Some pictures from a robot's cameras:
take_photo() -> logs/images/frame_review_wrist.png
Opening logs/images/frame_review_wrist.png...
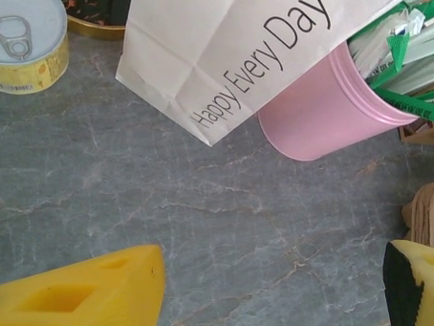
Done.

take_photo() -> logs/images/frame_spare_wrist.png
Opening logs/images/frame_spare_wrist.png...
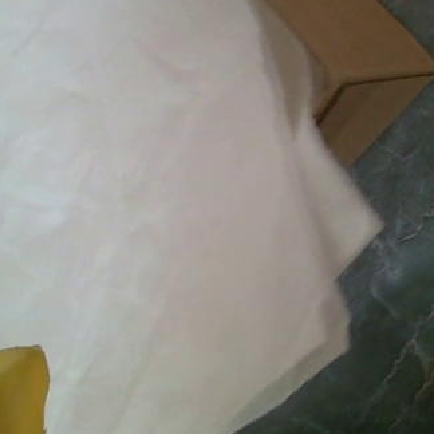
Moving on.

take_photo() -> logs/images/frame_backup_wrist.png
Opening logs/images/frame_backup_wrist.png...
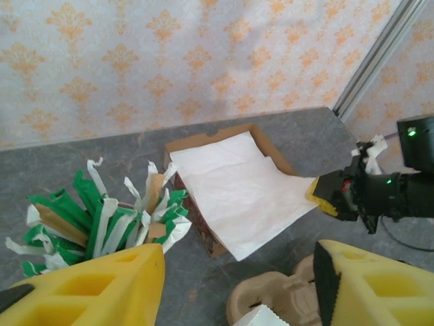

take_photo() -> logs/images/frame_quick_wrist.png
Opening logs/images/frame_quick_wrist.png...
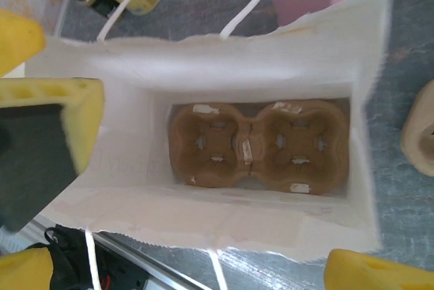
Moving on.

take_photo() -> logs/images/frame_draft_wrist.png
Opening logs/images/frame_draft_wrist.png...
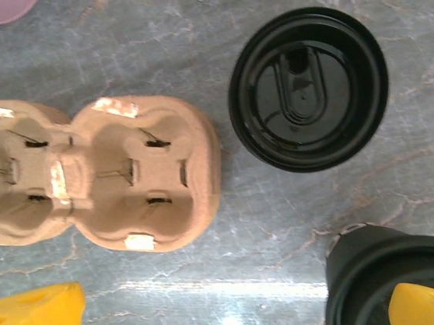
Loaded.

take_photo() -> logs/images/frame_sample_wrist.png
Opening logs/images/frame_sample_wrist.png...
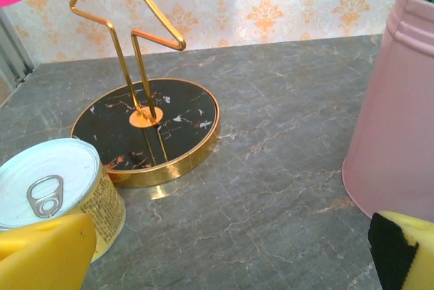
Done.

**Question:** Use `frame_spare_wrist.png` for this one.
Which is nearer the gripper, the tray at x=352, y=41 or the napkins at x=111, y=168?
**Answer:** the tray

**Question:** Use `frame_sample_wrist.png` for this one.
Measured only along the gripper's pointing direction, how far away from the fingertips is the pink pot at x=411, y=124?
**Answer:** ~76 mm

